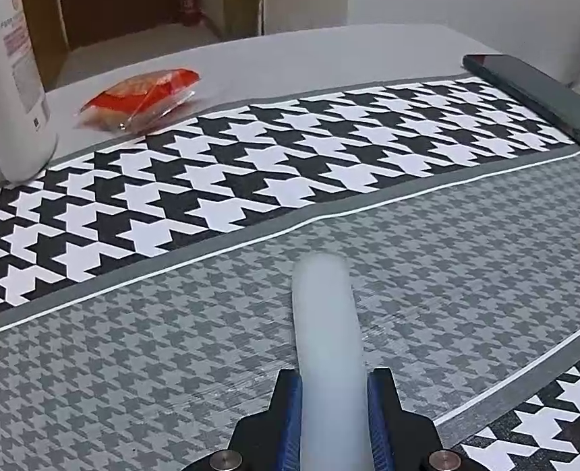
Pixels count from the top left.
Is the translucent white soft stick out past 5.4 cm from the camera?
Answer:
Yes
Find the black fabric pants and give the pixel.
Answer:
Not in this picture
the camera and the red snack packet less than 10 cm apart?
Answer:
No
